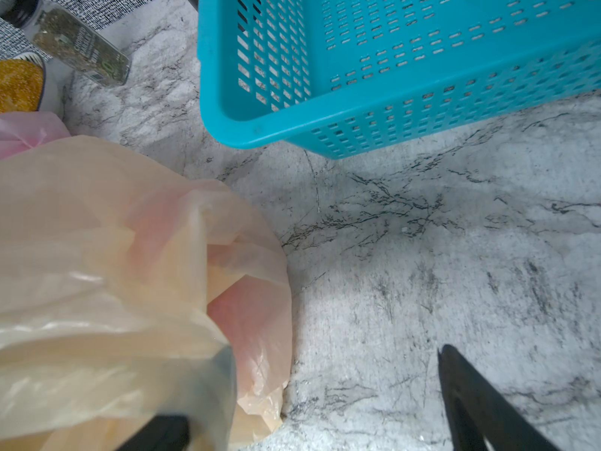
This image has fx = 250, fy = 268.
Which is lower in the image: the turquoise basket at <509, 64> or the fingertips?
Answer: the fingertips
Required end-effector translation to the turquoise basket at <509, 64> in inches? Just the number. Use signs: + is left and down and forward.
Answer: -2.5, -3.7, 1.9
